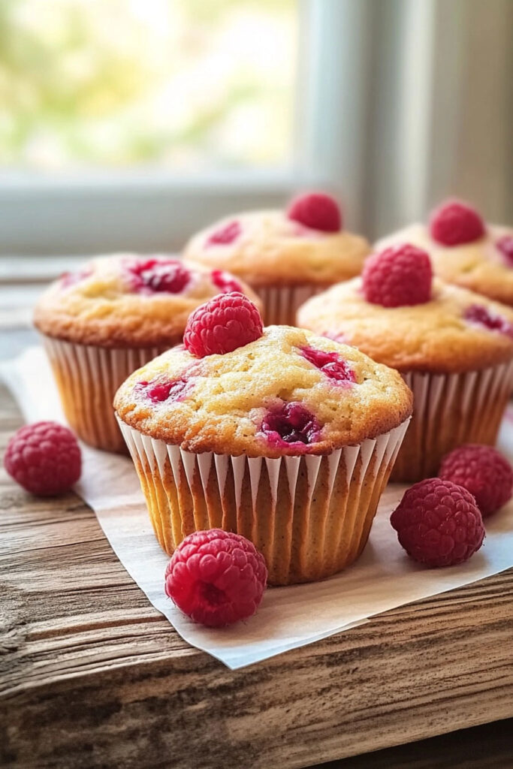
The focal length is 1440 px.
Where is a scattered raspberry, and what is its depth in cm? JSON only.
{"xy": [216, 577], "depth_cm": 33.5}
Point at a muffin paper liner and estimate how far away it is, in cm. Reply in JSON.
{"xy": [268, 500], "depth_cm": 36.1}
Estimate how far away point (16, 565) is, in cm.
37.2
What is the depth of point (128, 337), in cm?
43.8
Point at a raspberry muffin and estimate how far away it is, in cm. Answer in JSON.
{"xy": [264, 439], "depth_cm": 35.1}
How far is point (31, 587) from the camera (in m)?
0.36
